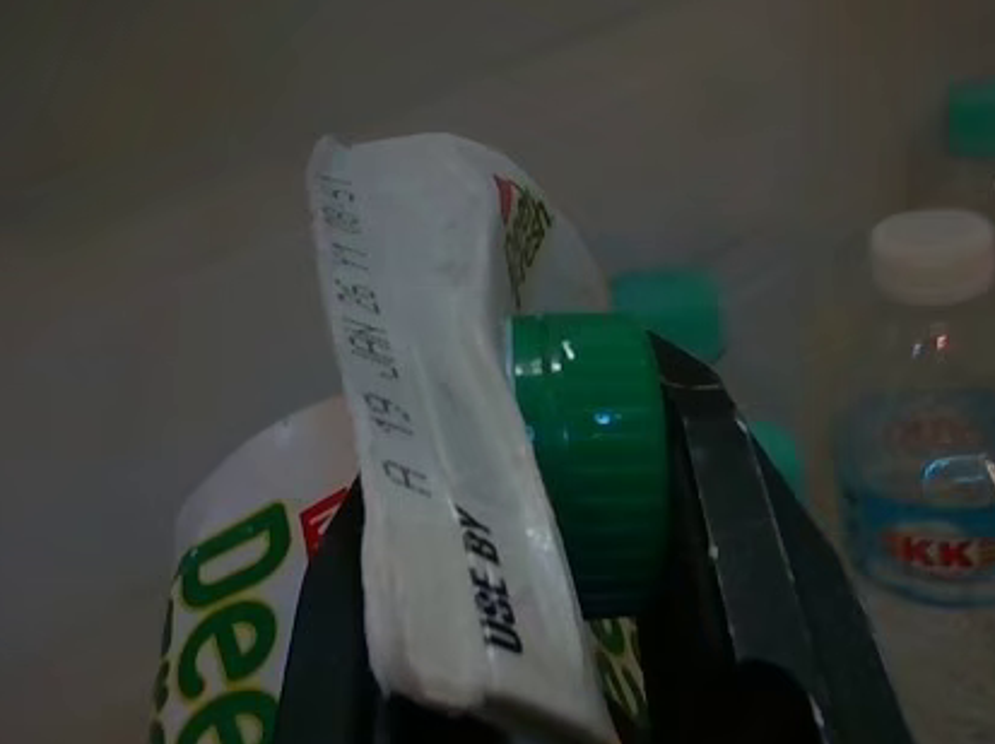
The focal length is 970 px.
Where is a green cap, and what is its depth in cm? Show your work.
Position in the image: (586, 456)
Opposite edges: (577, 313), (624, 616)
Size in pixels = √((624 - 577)² + (616 - 313)²) = 307 px
Actual size ≈ 2.6 cm
Depth = focal length × actual size / size in pixels = 970 × 2.6 / 307 = 8.2 cm
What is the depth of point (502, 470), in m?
0.069
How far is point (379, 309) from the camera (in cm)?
7.9
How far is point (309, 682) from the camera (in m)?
0.064
